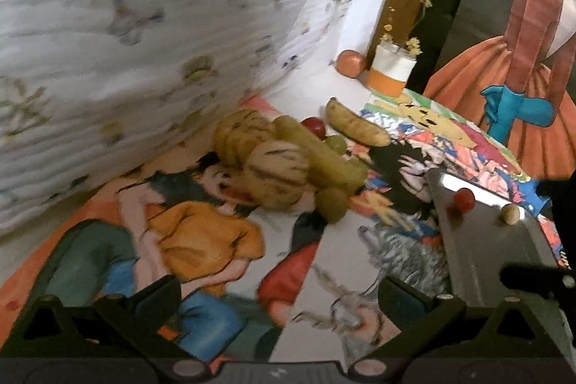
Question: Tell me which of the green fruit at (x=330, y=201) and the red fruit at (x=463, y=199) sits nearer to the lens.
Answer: Closer: the green fruit

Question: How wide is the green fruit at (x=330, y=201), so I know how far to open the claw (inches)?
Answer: 1.0 in wide.

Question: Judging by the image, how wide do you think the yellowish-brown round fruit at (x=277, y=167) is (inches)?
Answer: I'd put it at 1.8 in.

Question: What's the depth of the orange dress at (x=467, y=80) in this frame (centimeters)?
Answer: I'd say 71.9 cm.

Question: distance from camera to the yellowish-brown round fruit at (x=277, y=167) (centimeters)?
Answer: 21.5 cm.

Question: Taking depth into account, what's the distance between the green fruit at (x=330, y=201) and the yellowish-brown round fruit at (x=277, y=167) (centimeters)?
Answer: Looks like 5.3 cm.

